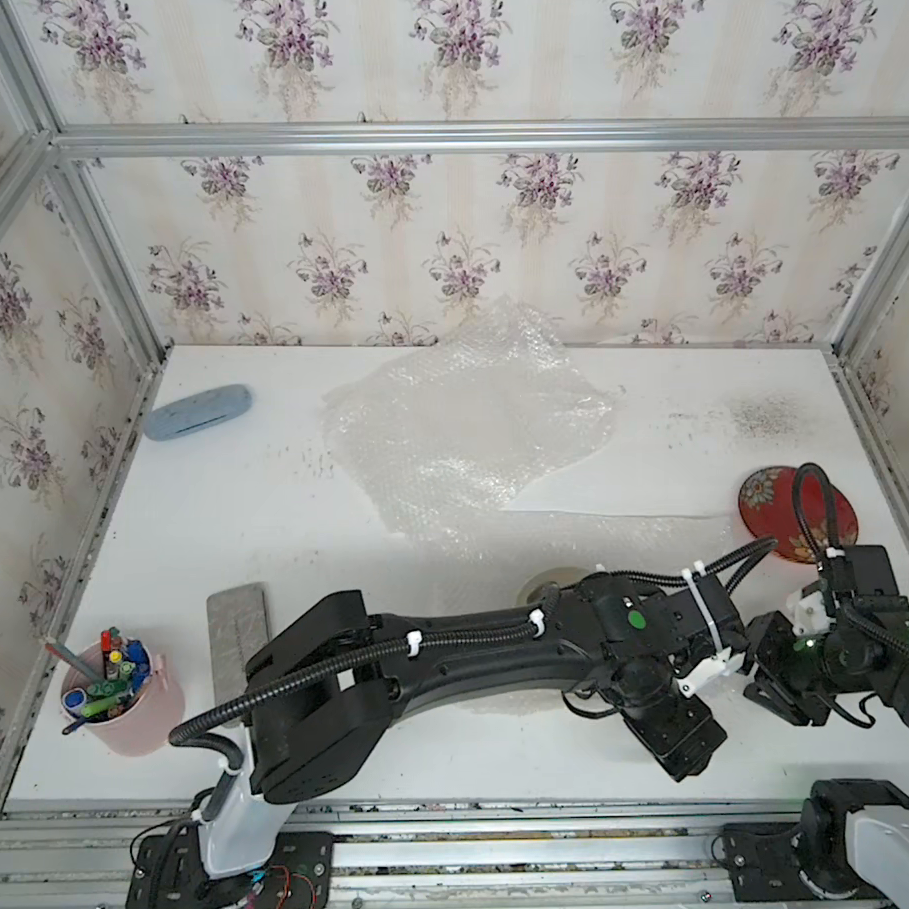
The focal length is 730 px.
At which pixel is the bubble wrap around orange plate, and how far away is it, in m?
(498, 393), 1.145 m
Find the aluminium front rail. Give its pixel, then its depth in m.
(402, 862), 0.760 m
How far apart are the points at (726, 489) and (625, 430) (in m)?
0.170
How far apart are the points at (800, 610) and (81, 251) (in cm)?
105.4
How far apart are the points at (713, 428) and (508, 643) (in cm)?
71.6
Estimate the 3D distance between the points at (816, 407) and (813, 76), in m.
0.494
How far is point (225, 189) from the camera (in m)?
1.040
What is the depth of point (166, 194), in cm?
104.3
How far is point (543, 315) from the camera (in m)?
1.203
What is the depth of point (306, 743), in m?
0.453
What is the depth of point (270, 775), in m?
0.464
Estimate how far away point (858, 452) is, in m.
1.113
